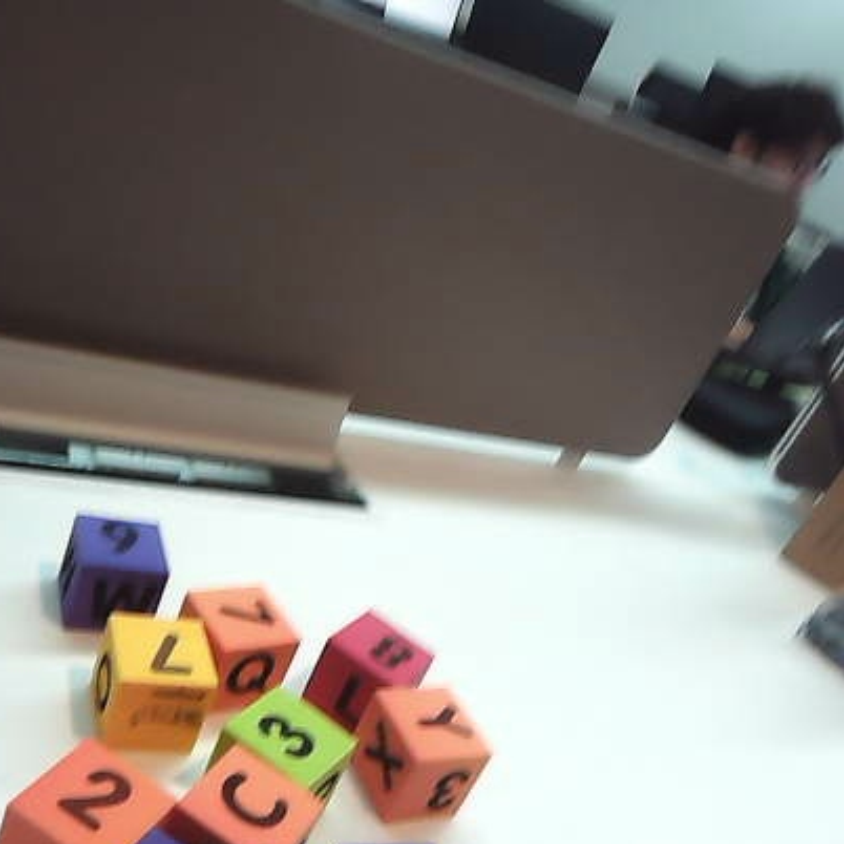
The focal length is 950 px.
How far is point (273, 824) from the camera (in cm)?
41.6
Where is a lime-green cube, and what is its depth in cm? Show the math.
Pixel: (282, 725)
Endpoints: (230, 720), (350, 759)
Size in pixels = √((350 − 230)² + (759 − 720)²) = 126 px
True size ≈ 6.2 cm
Distance from the camera = focal length × true size / size in pixels = 950 × 6.2 / 126 = 46.7 cm
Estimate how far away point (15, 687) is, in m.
0.499
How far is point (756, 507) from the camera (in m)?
1.143
